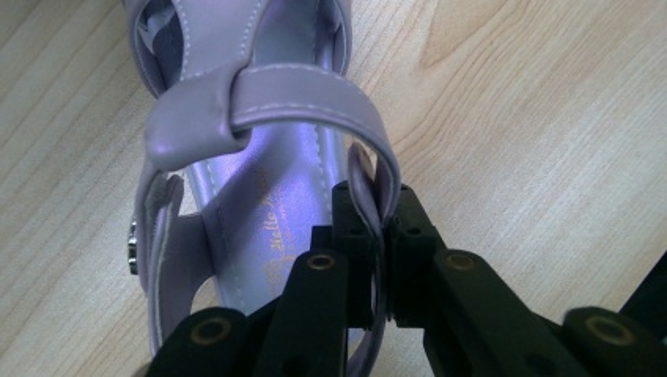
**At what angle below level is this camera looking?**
85 degrees

